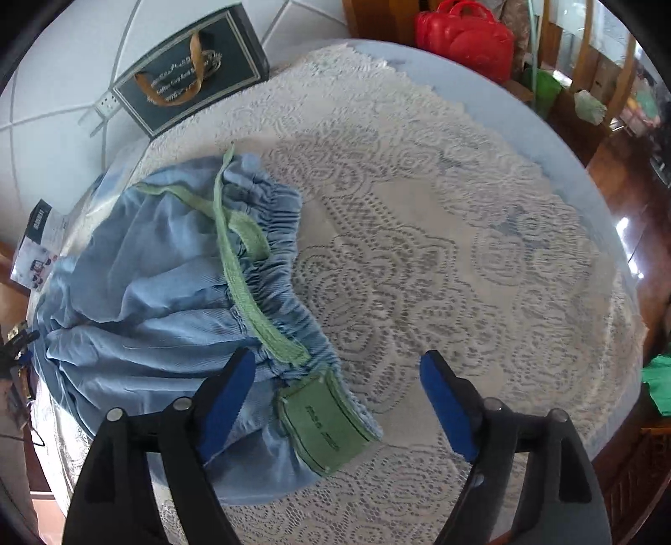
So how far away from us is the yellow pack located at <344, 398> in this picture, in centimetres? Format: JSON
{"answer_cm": null}
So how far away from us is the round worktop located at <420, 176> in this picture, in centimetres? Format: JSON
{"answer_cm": 19.4}
